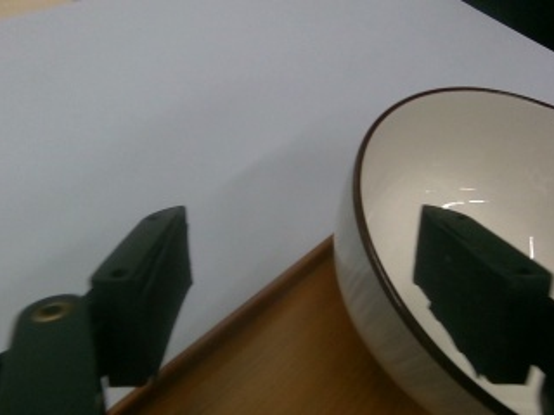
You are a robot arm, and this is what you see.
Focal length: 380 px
Straight-line distance, the bowl at x=508, y=215 to the surface at x=317, y=370?
[a] 1.0 in
[b] 0.5 in
[c] 2.0 in
[d] 3.9 in
=> d
What is the range offset of the tabletop at x=115, y=113 behind the surface at x=405, y=381?
[a] 3.7 in
[b] 2.1 in
=> a
what depth is the surface at x=77, y=19 at
[a] 8.8 in
[b] 24.2 in
[c] 40.0 in
[d] 14.6 in
=> a
Range to the surface at x=317, y=370?
[a] 5.2 in
[b] 9.7 in
=> a
Quick one: depth of the bowl at x=508, y=215?
[a] 6.0 in
[b] 13.0 in
=> a
